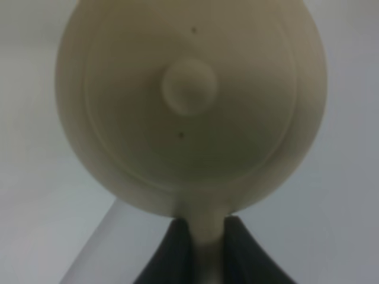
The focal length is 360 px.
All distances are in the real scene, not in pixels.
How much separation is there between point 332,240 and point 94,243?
0.998 ft

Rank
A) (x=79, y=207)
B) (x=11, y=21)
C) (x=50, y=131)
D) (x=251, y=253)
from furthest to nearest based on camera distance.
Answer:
(x=79, y=207)
(x=50, y=131)
(x=11, y=21)
(x=251, y=253)

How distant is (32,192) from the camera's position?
29.9 cm

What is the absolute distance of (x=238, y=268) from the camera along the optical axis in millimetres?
86

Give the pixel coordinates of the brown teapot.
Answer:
[189,118]

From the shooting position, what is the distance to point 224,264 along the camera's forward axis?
0.106 metres

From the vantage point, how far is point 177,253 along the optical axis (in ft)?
0.301

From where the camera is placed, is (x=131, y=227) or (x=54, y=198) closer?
(x=54, y=198)

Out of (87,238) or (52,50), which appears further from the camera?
(87,238)

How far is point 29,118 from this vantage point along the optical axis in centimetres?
22.9

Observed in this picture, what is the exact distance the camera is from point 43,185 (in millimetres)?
304

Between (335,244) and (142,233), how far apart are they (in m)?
0.217

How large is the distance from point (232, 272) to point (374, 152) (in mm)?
293

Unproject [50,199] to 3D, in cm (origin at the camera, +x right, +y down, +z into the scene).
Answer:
(-12.7, 5.1, 33.0)

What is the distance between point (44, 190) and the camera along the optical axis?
0.310 meters

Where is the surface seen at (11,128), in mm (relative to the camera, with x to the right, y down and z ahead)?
(-110, -10, 225)

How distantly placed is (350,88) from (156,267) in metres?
0.295

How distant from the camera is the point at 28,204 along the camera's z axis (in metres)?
0.310
